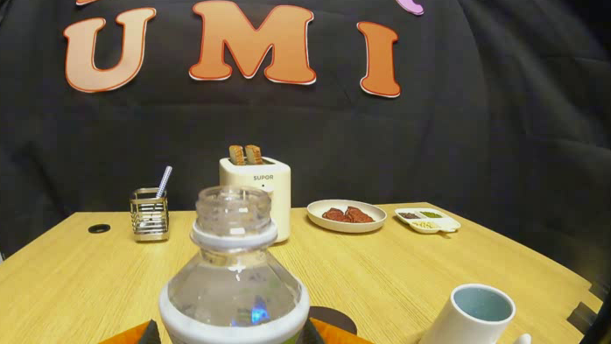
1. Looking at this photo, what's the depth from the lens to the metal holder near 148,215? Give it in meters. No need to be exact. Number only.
0.49
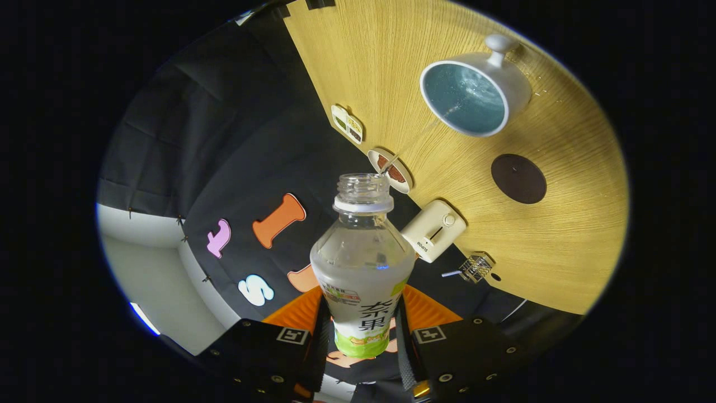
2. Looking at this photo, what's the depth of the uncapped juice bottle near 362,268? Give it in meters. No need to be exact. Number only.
0.09
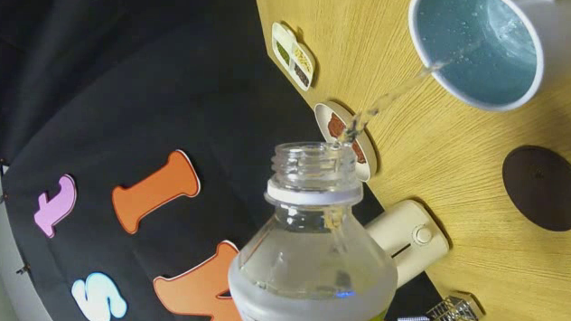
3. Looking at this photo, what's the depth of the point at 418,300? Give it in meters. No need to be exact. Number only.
0.65
